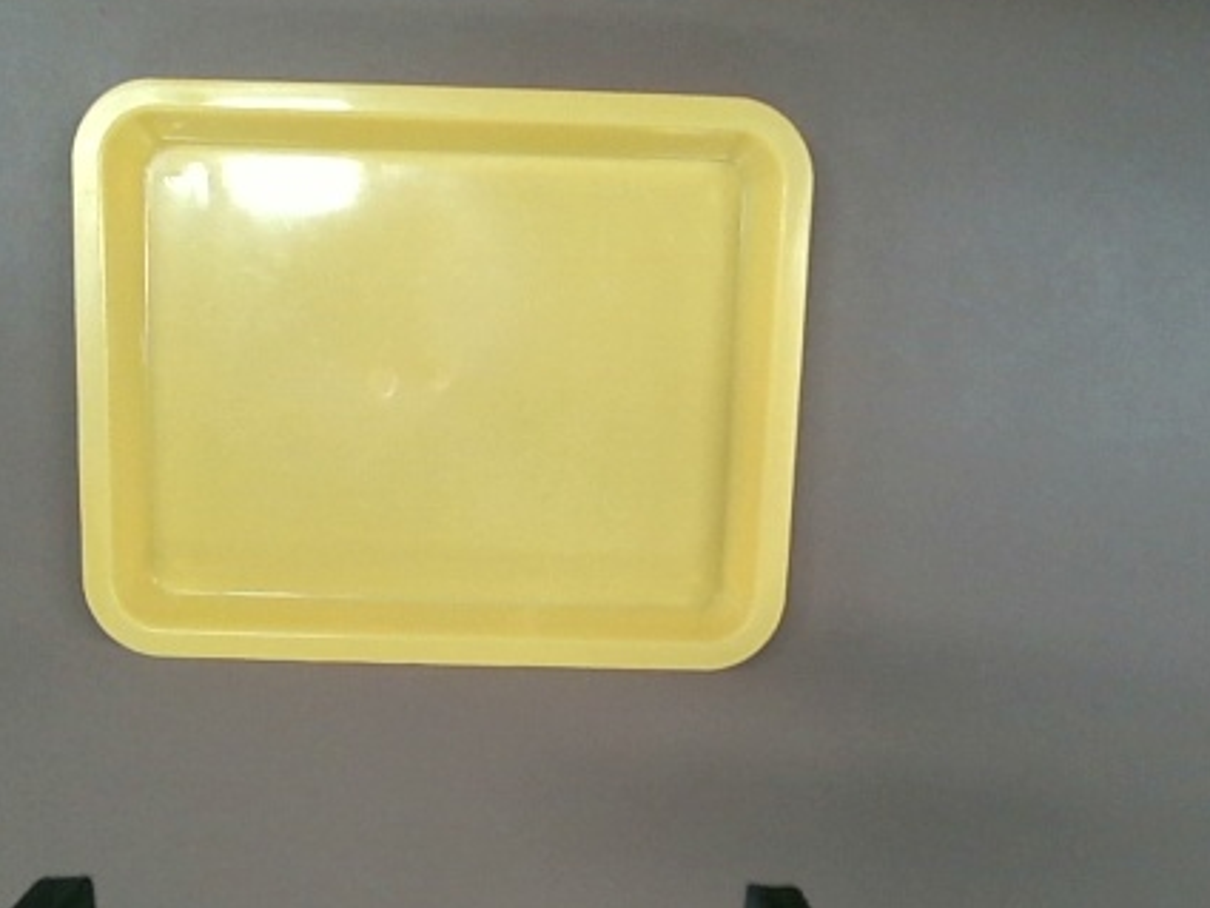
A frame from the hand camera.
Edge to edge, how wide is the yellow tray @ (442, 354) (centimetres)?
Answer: The yellow tray @ (442, 354): about 33.3 centimetres.
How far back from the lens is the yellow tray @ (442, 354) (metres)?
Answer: Depth: 0.534 metres.
